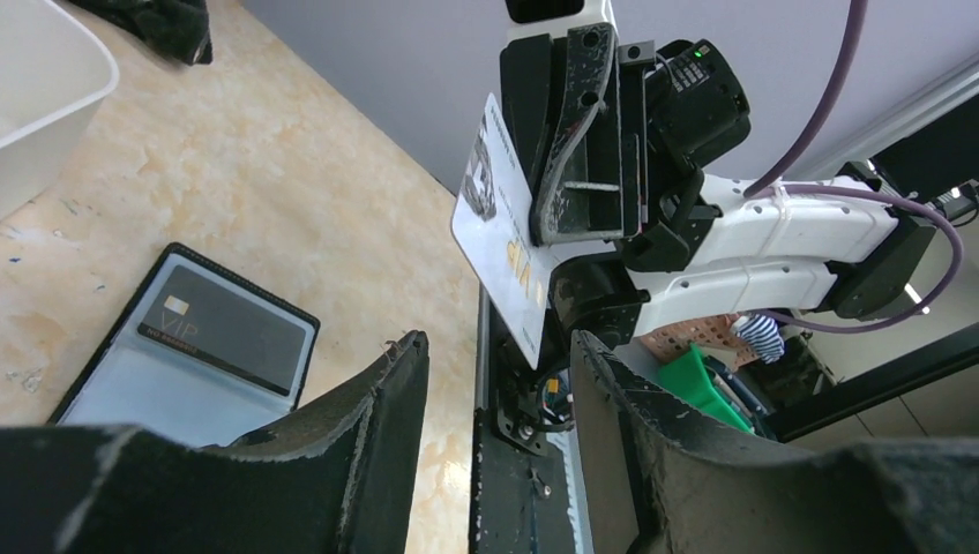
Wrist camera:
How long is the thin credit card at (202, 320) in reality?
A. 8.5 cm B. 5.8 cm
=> A
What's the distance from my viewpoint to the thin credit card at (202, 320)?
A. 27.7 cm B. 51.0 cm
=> A
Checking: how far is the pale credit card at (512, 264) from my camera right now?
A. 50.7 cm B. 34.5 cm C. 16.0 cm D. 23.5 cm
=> C
